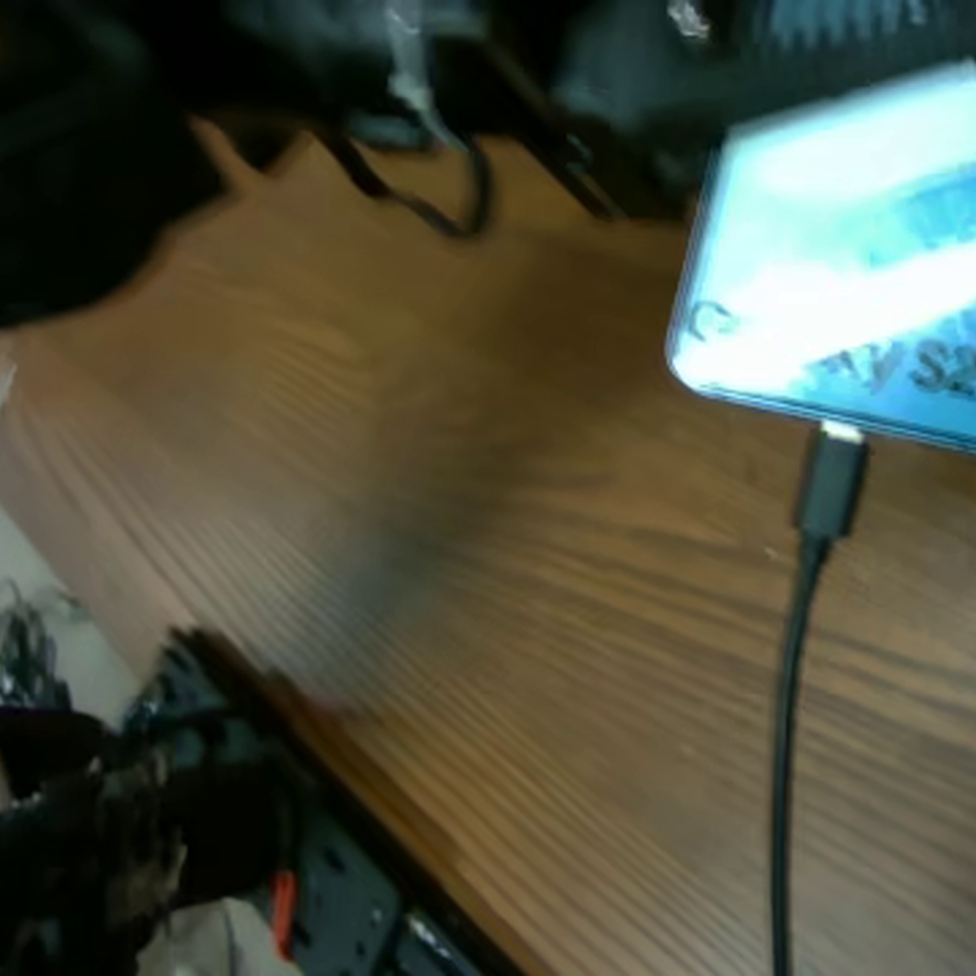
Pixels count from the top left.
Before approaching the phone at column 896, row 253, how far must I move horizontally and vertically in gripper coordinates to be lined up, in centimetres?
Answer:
Shift 6 centimetres right and 4 centimetres up.
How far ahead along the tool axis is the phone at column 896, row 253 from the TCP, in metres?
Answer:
It's 0.10 metres.
